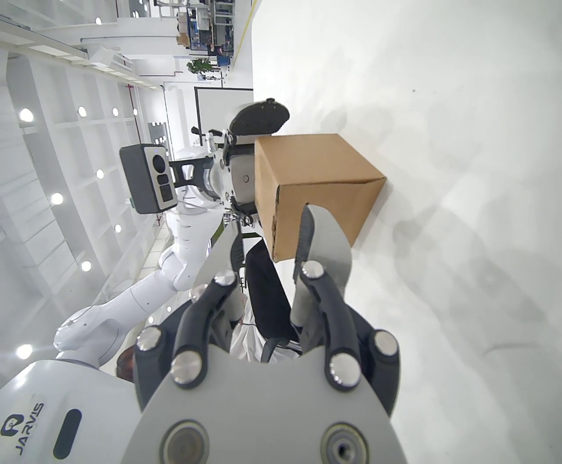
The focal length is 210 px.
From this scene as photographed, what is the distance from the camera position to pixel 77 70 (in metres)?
4.263

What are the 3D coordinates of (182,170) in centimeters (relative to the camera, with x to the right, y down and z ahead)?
(-12.3, -6.5, 27.3)

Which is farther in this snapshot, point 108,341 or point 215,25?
point 215,25

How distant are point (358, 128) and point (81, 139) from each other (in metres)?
6.459

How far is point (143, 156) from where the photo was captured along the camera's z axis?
0.624 ft

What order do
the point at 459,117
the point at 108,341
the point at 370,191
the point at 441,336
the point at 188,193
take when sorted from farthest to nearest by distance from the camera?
the point at 108,341
the point at 188,193
the point at 370,191
the point at 441,336
the point at 459,117

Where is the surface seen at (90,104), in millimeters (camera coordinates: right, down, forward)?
(-4434, -2727, 4674)

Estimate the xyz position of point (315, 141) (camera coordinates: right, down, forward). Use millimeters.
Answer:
(35, -70, 188)

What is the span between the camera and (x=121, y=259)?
5.431m

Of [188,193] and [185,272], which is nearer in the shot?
[188,193]

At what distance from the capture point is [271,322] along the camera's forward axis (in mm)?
785

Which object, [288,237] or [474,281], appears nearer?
[474,281]

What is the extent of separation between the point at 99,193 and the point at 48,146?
1.388 m

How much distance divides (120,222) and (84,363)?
252.35 inches

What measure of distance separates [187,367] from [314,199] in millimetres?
121

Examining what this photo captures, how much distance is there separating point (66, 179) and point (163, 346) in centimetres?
590.9

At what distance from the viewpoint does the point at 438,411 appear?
4.60 inches

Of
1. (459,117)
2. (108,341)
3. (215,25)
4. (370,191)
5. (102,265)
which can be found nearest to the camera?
(459,117)

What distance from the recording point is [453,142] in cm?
9.7

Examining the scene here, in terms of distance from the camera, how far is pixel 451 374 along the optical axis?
10.9 centimetres

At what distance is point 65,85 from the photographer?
4.035 m

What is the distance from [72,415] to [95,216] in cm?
592.8

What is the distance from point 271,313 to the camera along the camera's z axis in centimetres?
78.4
